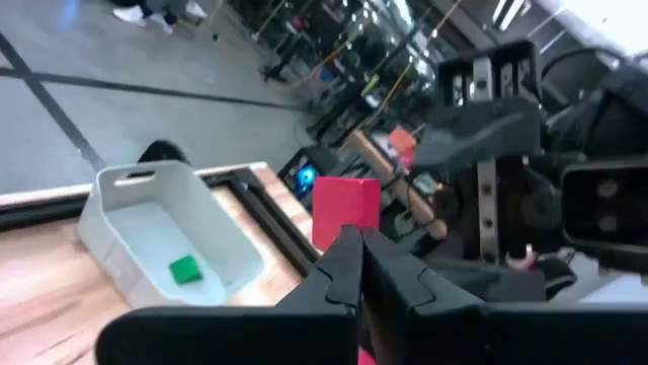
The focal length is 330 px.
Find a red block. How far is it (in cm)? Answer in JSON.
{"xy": [345, 197], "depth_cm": 11.3}
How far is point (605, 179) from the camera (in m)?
0.172
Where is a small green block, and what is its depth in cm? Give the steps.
Location: (185, 272)
Edges: (180, 258), (190, 282)
Apparent size = √((190 - 180)² + (282 - 258)²) = 26 px
True size ≈ 3.4 cm
Distance from the camera = focal length · true size / apparent size = 330 · 3.4 / 26 = 43.2 cm
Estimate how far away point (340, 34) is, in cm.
378.8
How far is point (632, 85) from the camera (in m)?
0.204
